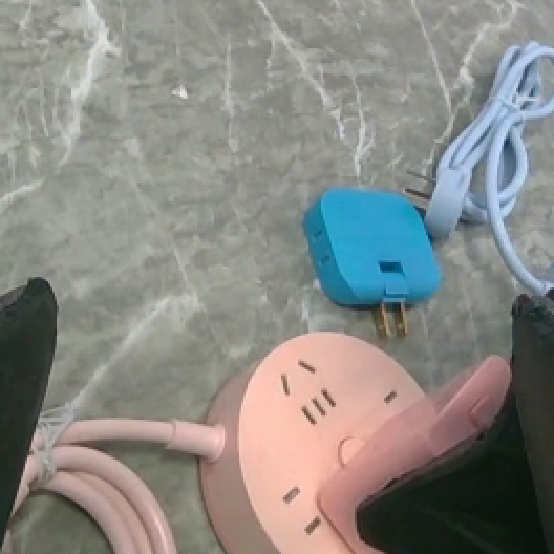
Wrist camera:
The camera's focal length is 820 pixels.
To push the plug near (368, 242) aside, should the gripper travel along the right or left part of the frame?
A) right
B) left
A
Suppose the image is a map with north at the bottom. Is the round pink socket hub north of the plug?
A) no
B) yes
B
After a vertical flip (top swapped with bottom), which half of the image would the plug be in, right or left?
A) right
B) left
A
